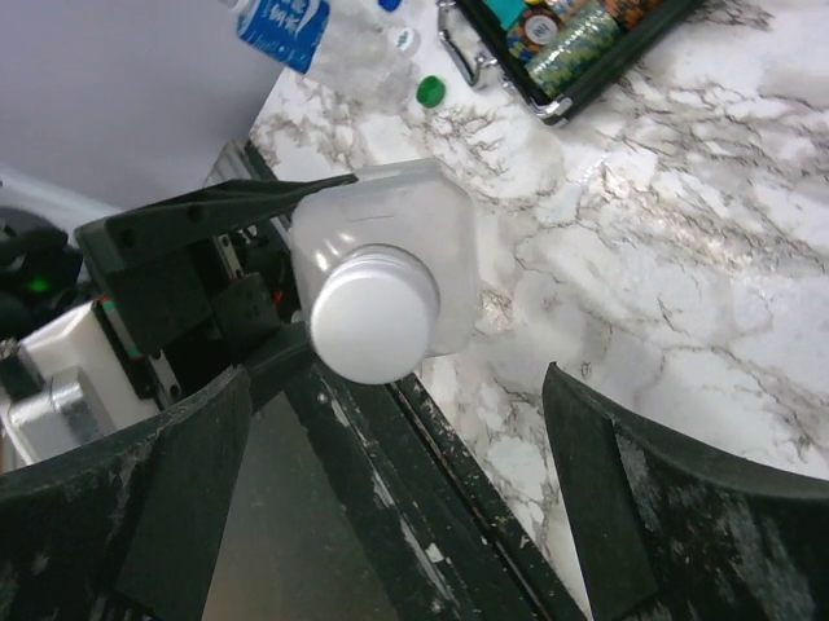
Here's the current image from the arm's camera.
Flicking between left and right images of a stereo camera here, which would appear to jump less: the white cap at 376,307 or the green cap at 433,89? -> the green cap
If pixel size alone were used to judge real size, would that method overestimate or underestimate the white cap at 376,307 relative to the bottle at 332,42? -> overestimate
